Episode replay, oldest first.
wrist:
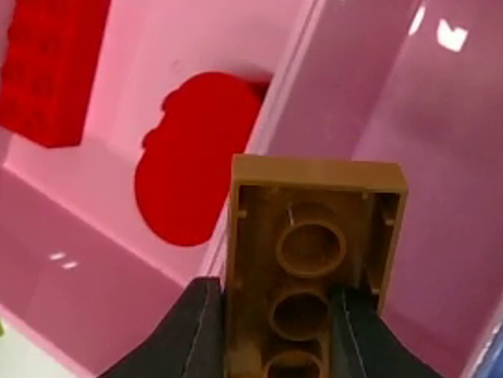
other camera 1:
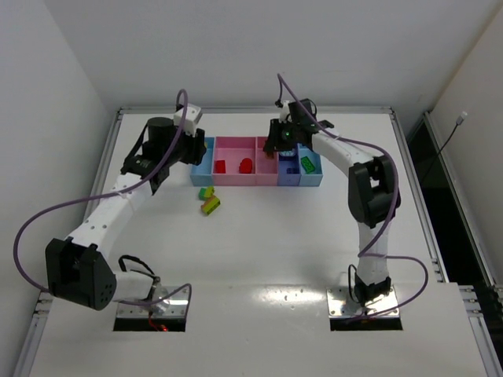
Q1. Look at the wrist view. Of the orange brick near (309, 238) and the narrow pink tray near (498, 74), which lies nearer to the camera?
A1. orange brick

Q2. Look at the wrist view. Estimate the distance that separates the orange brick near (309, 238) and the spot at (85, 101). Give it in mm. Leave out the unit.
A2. 190

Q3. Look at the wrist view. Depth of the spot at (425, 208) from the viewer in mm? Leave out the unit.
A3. 239

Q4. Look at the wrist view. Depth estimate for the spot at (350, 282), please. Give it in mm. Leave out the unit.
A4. 138

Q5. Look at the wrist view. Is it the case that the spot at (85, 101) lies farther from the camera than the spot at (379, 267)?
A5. Yes

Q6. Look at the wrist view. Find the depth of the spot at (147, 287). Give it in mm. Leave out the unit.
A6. 282

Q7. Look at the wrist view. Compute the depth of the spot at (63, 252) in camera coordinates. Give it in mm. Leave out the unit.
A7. 284

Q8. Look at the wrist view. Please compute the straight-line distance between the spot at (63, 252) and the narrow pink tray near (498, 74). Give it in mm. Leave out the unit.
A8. 172

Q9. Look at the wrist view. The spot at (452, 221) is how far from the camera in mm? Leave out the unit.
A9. 235

